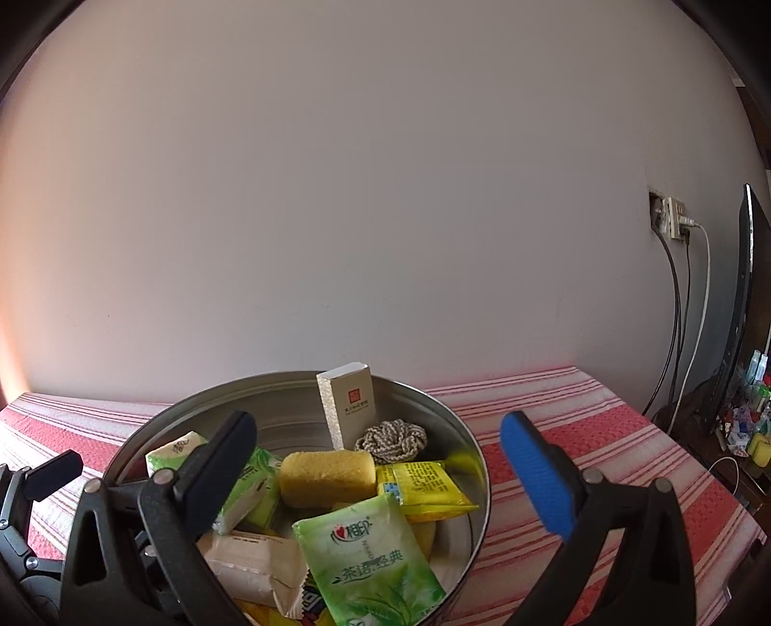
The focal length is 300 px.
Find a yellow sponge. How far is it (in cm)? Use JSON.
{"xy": [312, 479], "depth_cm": 18.3}
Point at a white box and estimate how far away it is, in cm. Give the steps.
Position in the image: (346, 392)
Opposite edges: (324, 412), (374, 401)
Span in the image = sqrt((374 - 324)^2 + (412 - 401)^2) = 51 px
Actual span ≈ 4.7 cm
Distance = focal length * actual span / span in the image = 300 * 4.7 / 51 = 27.6 cm
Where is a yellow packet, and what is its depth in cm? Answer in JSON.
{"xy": [427, 494], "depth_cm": 15.5}
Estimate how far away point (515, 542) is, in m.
0.142
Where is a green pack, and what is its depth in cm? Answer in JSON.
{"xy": [373, 577], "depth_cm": 9.7}
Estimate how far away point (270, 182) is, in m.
0.270
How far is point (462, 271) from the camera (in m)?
0.319
